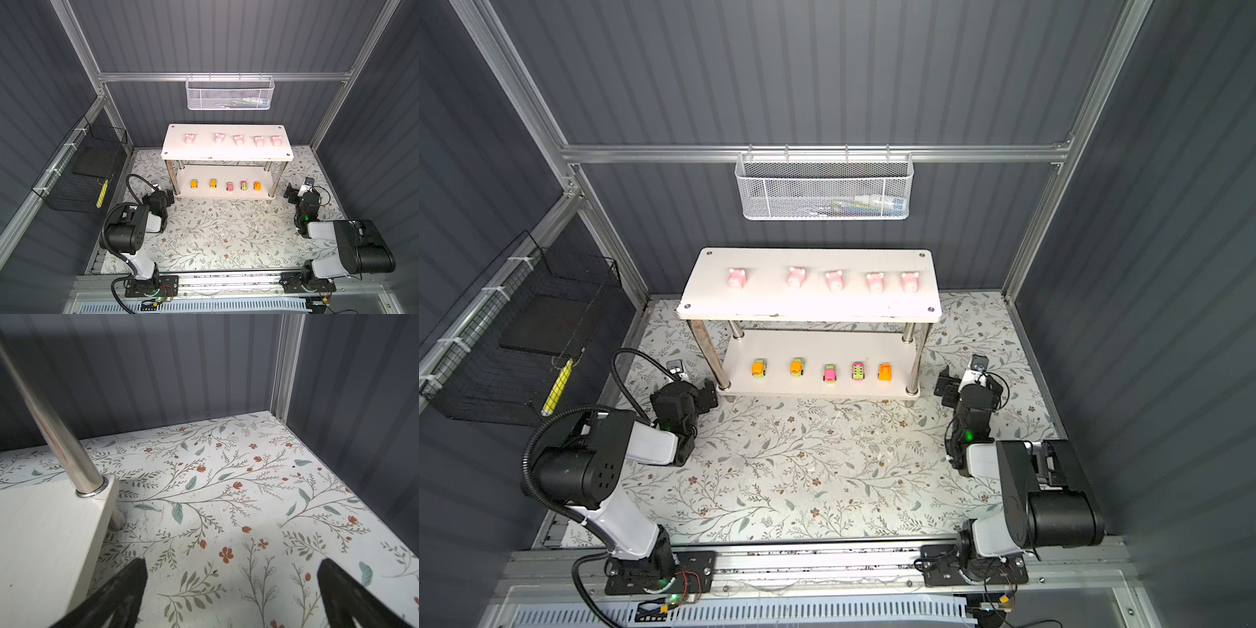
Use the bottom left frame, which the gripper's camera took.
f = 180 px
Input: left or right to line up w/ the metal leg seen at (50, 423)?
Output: left
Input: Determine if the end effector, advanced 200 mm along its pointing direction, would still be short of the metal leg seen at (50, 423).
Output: no
